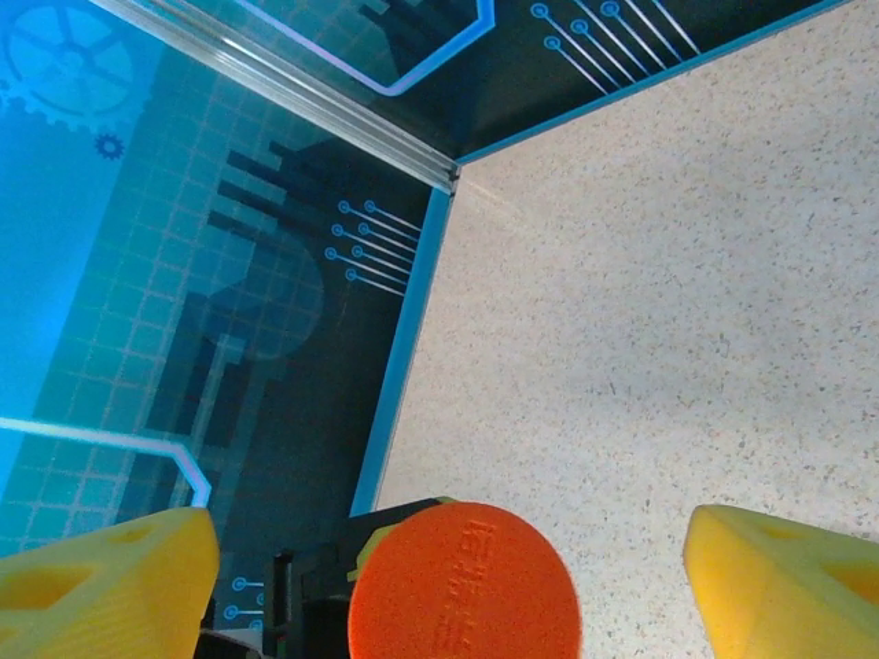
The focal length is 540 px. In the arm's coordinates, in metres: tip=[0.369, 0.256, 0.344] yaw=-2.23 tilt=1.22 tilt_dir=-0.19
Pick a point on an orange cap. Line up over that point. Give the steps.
Orange cap: pixel (464, 585)
Where the gripper would land: right of the picture
Gap right in the picture ≈ -0.022 m
Gap up in the picture ≈ -0.006 m
Picture right, in the arm's axes = (cos(yaw), sin(yaw)) = (cos(-2.23), sin(-2.23)) = (-0.612, -0.790)
Picture up, in the arm's axes = (-sin(yaw), cos(yaw)) = (0.790, -0.612)
Move = gap right × picture right + gap up × picture up = -0.022 × (-0.612, -0.790) + (-0.006) × (0.790, -0.612) = (0.009, 0.021) m
Target = tip + move = (0.369, 0.256) + (0.009, 0.021) = (0.378, 0.277) m
Length of the move = √(0.009² + 0.021²) = 0.023 m
Lined up before moving (within 0.02 m)? 0.023 ≥ 0.02, so no
